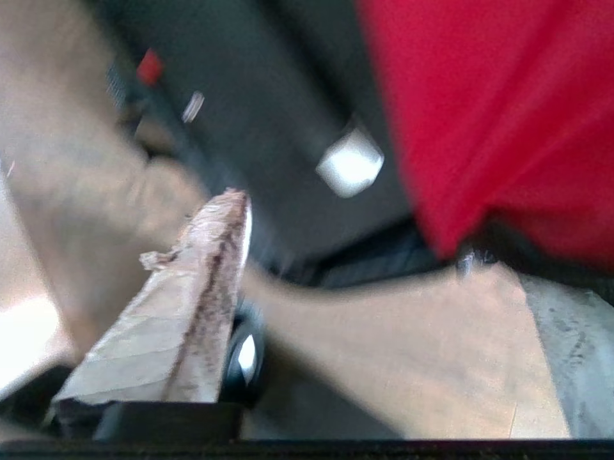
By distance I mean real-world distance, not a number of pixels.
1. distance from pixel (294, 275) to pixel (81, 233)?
roughly 487 millimetres
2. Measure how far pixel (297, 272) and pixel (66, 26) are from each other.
roughly 426 millimetres
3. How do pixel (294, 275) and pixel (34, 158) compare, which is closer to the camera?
pixel (294, 275)
